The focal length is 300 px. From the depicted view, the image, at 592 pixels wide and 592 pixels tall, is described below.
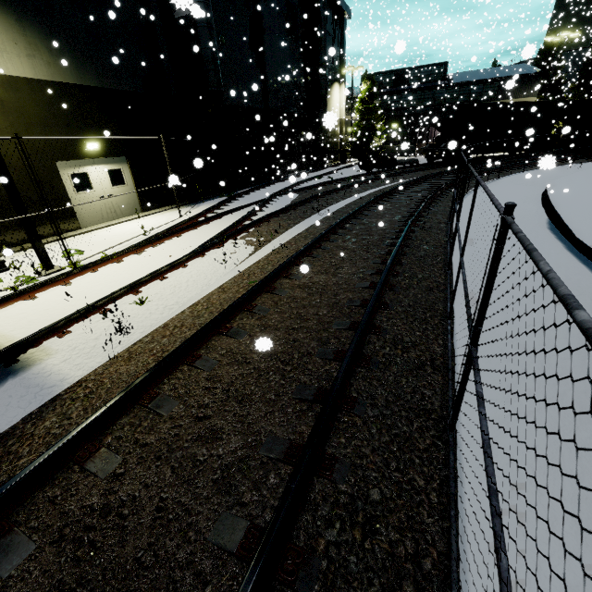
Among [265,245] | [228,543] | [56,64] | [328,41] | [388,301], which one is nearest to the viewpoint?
[228,543]

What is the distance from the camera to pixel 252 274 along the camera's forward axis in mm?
6586

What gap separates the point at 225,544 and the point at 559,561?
226 centimetres

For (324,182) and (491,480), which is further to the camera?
(324,182)

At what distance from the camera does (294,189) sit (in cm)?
1742

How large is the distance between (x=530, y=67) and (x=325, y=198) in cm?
4201

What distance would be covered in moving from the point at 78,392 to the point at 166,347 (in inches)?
44.1

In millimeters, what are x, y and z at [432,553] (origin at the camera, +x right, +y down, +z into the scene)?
(944, 1783, 2049)

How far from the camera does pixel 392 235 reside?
8.35 metres

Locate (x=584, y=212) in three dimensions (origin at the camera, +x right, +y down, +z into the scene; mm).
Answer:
(9012, -2618, 9258)

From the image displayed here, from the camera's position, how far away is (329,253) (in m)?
7.32

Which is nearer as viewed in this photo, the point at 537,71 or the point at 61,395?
the point at 61,395

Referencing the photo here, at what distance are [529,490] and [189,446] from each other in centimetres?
293

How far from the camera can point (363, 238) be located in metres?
8.31

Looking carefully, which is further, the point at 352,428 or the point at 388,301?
the point at 388,301

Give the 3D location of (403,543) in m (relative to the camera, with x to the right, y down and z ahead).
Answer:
(0.76, 1.74, 2.09)

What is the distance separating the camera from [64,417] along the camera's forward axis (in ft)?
10.6

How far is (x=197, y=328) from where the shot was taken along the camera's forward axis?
460cm

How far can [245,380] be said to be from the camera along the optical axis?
3.55 metres

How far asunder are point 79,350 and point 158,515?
3.04m

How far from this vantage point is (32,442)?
2.97 metres

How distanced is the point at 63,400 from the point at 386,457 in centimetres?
370

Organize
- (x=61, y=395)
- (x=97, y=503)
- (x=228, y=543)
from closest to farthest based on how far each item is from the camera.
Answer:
(x=228, y=543)
(x=97, y=503)
(x=61, y=395)
